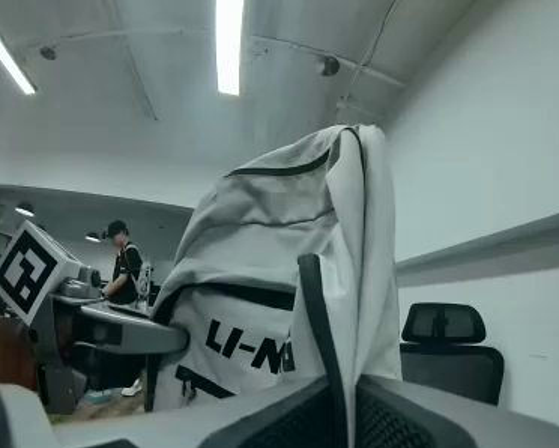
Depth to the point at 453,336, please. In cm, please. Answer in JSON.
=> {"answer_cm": 64.1}
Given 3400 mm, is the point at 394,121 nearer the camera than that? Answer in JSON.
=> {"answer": true}
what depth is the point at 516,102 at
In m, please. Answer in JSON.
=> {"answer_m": 0.569}
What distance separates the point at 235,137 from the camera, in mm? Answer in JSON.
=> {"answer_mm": 2979}
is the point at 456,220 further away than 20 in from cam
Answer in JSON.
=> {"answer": true}
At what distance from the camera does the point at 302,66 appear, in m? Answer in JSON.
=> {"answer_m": 1.901}
